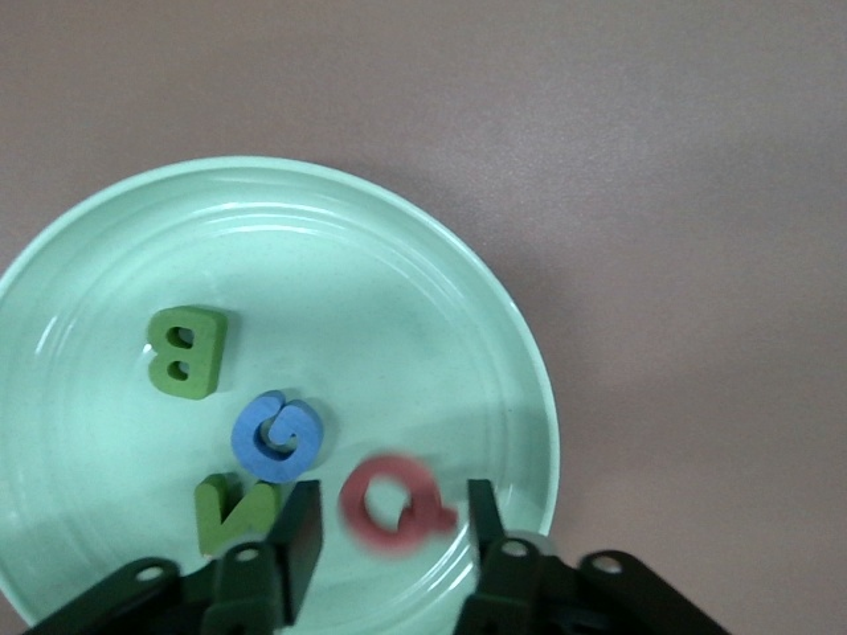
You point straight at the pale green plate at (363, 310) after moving 0.4 inches to the left and 2.4 inches up.
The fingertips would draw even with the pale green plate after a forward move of 1.0 inches.
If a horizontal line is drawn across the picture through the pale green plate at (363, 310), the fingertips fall below it.
